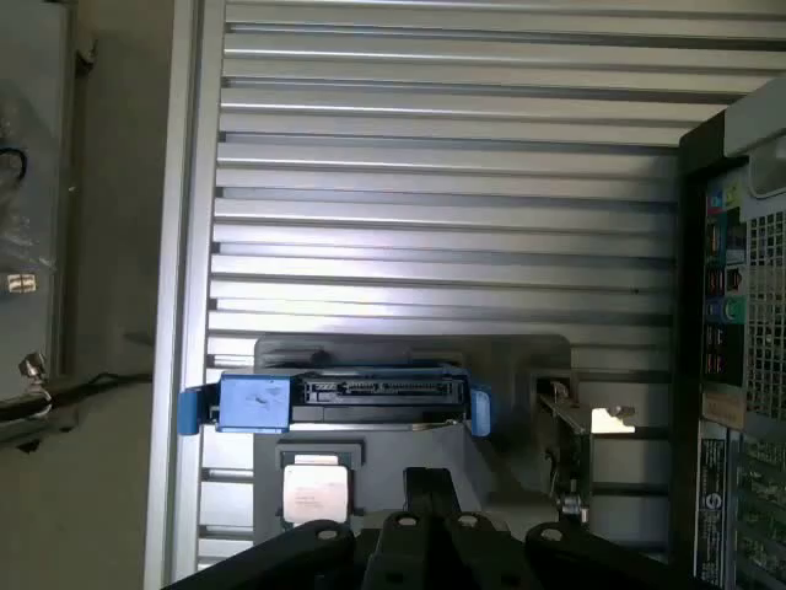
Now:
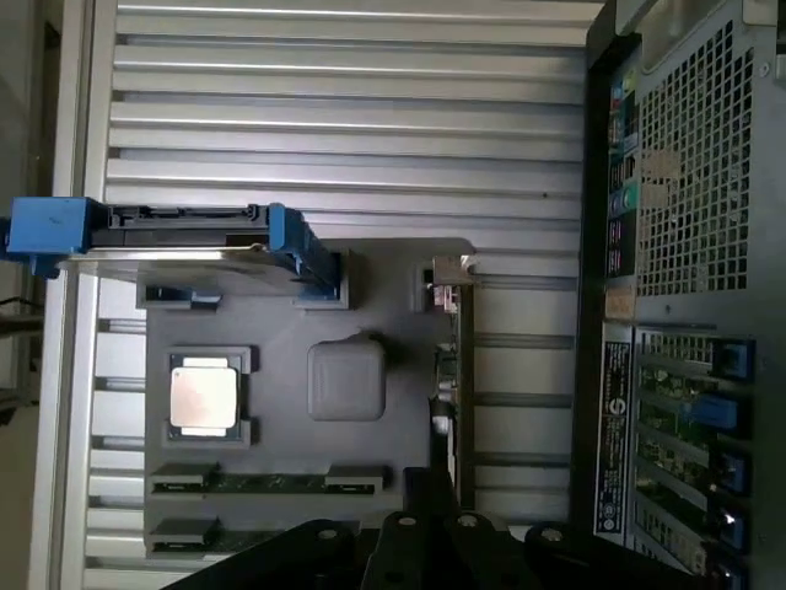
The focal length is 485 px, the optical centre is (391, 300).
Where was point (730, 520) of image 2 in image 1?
out of view
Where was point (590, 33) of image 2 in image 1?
[685, 139]
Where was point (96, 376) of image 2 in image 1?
[203, 467]
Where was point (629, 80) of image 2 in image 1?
[731, 195]
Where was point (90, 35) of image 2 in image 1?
[190, 130]
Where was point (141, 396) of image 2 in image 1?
[249, 487]
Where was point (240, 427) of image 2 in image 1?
[349, 520]
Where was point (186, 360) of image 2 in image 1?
[297, 457]
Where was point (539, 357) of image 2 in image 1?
[632, 447]
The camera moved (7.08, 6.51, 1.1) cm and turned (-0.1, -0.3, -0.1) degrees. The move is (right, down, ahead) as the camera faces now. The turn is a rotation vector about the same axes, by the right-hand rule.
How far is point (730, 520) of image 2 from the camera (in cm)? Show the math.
Match in image 1: out of view, so can't triangulate
Estimated depth ≈ 17.9 cm
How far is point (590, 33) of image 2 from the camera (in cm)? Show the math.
Match in image 1: (685, 139)
Lens distortion: small
Corrected for the turn = (685, 139) rotated by (0.1, 0.3, 0.1) degrees = (689, 138)
Parallax in y = 138 − 33 = 105 px
Pixels from centre = 138 − 300 = -162 px
Depth = (focal length × move down − pixels from centre × move ahead) / parallax = (485 × 6.51 − (-162) × 1.1) / 105 = (3157.35 − (-178.2)) / 105 = 3335.55 / 105 = 31.8 cm
